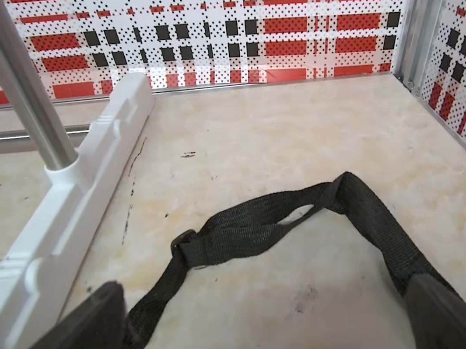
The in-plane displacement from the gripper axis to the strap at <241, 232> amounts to 1.8 cm left and 7.7 cm down.
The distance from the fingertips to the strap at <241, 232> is 13.7 cm.
